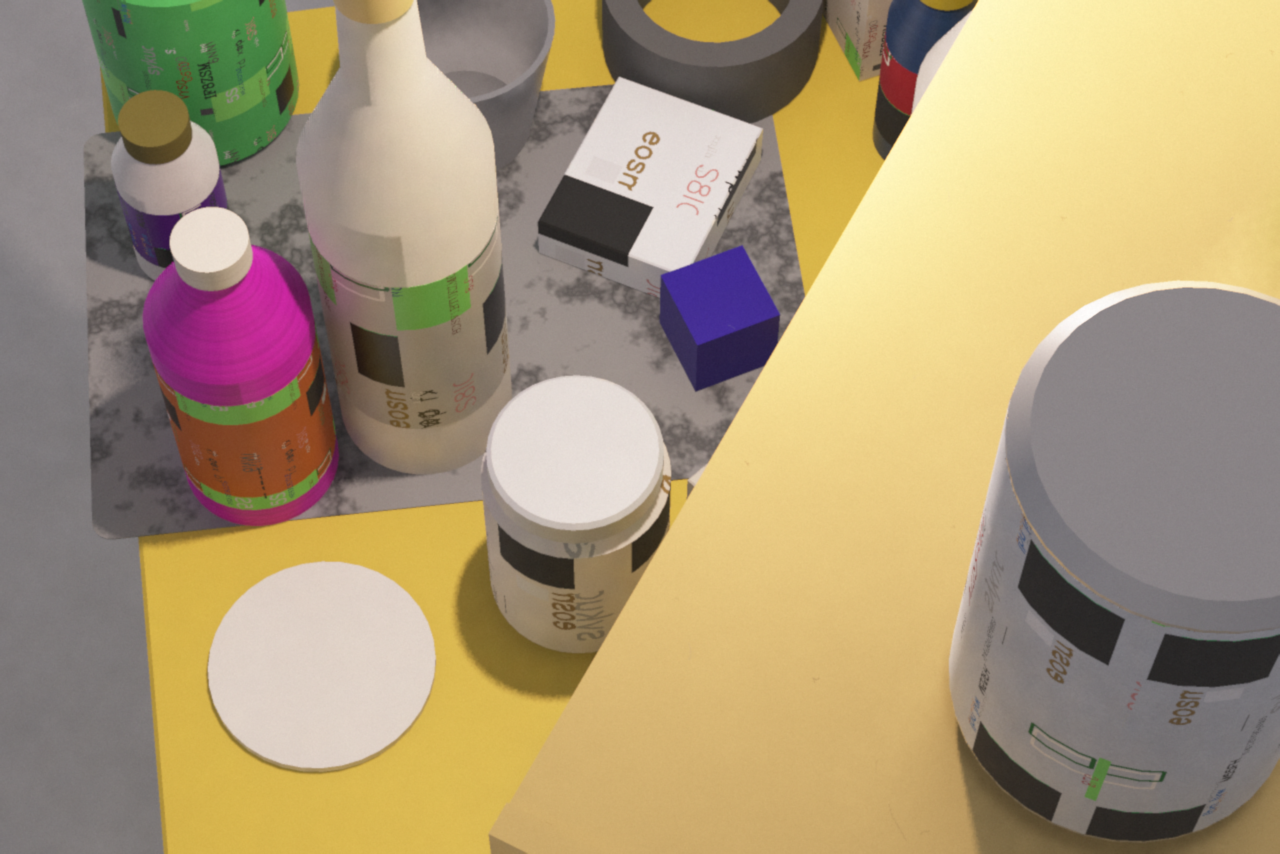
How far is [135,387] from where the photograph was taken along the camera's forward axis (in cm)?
120.0

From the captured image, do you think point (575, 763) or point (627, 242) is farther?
point (627, 242)

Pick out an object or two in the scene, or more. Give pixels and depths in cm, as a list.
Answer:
- bottle [162,173]: 116.1 cm
- cube [718,318]: 117.2 cm

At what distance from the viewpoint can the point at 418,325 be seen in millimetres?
1073

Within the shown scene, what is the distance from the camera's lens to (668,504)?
3.540ft

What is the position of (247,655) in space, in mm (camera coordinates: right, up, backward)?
(-165, -96, -1131)

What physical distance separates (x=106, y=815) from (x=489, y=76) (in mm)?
745

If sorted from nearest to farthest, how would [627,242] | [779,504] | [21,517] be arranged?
[779,504], [627,242], [21,517]

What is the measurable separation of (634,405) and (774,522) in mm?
461

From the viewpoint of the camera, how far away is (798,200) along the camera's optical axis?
4.110 feet

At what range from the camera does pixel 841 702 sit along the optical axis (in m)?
0.586

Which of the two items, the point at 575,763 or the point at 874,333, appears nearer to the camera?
the point at 575,763

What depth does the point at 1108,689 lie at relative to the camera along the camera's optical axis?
50.7 cm

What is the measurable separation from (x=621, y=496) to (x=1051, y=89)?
1.340 feet

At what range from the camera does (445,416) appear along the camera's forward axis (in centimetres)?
113.9

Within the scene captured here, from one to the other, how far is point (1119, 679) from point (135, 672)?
1444mm

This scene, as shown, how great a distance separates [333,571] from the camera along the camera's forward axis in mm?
1151

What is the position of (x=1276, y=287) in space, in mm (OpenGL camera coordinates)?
(151, 33, -640)
